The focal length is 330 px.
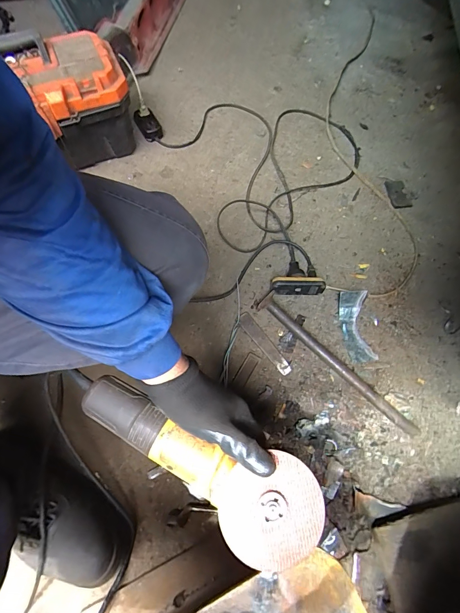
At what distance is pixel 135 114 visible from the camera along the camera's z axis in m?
0.864

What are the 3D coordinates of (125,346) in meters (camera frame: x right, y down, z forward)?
(-0.098, 0.038, 0.306)

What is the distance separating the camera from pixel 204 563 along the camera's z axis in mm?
504

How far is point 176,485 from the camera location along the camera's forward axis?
1.806 ft

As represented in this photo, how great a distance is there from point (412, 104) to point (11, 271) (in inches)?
47.84

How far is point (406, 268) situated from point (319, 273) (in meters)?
0.207

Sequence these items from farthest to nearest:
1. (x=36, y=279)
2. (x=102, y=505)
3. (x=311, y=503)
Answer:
1. (x=102, y=505)
2. (x=311, y=503)
3. (x=36, y=279)

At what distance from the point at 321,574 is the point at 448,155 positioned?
1.035 meters

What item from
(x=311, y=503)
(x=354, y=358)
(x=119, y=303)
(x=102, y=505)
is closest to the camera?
(x=119, y=303)

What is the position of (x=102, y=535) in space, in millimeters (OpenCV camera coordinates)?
(-188, 336, 478)

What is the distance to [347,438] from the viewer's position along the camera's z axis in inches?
23.28

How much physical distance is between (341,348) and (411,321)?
6.78 inches

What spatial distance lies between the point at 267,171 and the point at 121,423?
2.330 ft

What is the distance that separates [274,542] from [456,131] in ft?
3.788

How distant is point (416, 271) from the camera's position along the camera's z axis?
0.745 metres

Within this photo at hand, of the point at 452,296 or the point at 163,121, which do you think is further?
the point at 163,121

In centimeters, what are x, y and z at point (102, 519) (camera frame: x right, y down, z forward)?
(-19.4, 32.4, 49.5)

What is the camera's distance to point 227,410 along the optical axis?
1.134 feet

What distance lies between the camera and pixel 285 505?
1.060 ft

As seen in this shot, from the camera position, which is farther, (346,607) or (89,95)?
(89,95)

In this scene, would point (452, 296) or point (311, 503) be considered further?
point (452, 296)

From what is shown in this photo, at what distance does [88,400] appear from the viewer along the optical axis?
1.256 ft

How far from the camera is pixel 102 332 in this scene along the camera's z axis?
291mm
